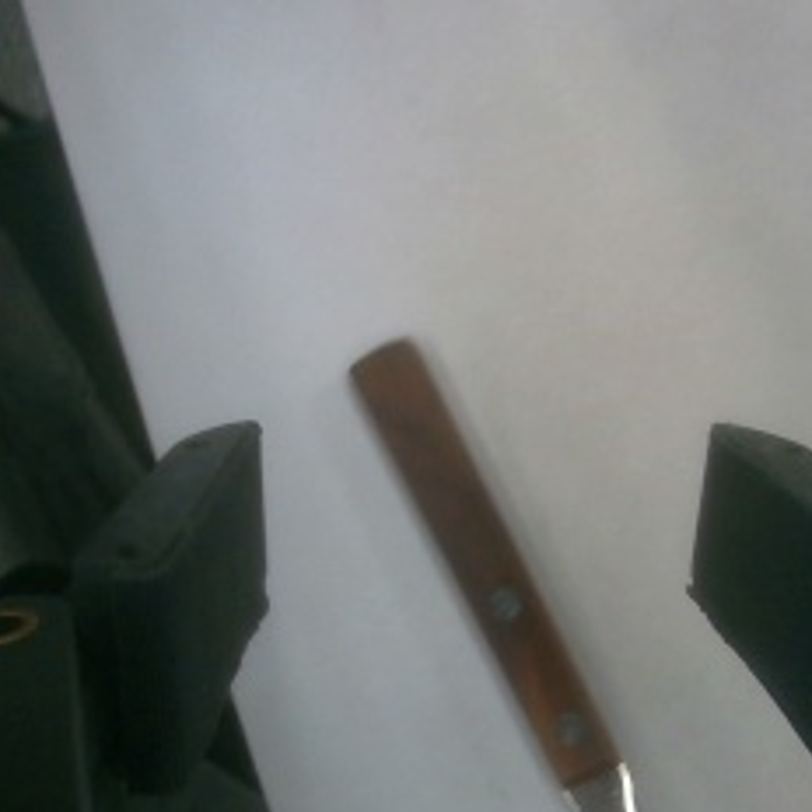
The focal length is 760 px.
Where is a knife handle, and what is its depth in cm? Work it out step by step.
Location: (400, 397)
Edges: (378, 352), (589, 775)
Span in pixels = √((589 − 378)² + (775 − 352)²) = 473 px
Real span ≈ 10.2 cm
Depth = focal length × real span / span in pixels = 760 × 10.2 / 473 = 16.4 cm
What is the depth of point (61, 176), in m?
0.321
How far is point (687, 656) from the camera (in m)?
0.159
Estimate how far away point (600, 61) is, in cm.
18.7
